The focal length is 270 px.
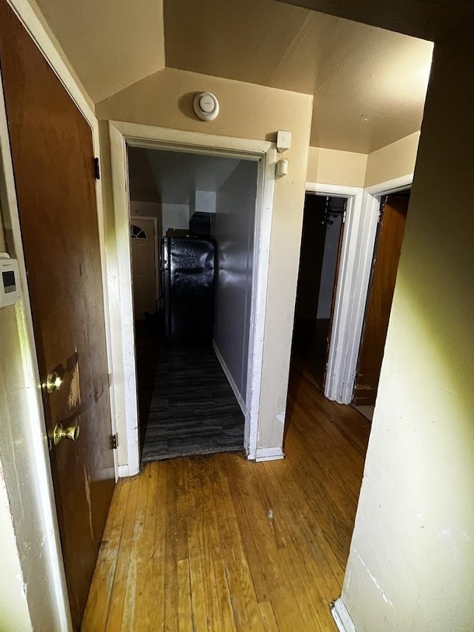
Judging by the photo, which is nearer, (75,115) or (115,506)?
(75,115)

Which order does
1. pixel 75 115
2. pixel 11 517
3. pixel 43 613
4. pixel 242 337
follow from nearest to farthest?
pixel 11 517 < pixel 43 613 < pixel 75 115 < pixel 242 337

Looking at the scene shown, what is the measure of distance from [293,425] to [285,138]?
2.14 metres

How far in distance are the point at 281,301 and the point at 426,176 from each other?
1058mm

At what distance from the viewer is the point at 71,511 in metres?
0.97

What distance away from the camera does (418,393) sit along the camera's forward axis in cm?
77

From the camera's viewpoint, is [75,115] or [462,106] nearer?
[462,106]

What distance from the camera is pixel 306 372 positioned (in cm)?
348

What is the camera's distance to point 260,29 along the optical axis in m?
1.09

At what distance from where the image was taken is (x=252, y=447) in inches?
76.1

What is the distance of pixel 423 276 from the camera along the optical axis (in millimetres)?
759

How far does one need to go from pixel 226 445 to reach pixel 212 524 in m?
0.61

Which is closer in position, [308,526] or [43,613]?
[43,613]

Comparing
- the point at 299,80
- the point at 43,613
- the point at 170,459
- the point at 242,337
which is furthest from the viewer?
the point at 242,337

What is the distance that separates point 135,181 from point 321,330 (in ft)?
13.2

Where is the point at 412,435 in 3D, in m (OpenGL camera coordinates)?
(0.50, -0.34, -0.79)

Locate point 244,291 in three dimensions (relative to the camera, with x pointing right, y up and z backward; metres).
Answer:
(0.07, 0.22, -2.48)

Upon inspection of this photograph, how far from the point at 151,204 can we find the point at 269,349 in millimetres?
4147

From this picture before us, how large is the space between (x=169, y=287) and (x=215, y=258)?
79cm

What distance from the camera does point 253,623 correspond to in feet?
3.57

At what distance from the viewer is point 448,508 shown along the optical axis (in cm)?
67

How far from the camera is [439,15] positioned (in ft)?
2.10

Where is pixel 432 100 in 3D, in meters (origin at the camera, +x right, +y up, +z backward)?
(0.53, 0.58, -0.74)
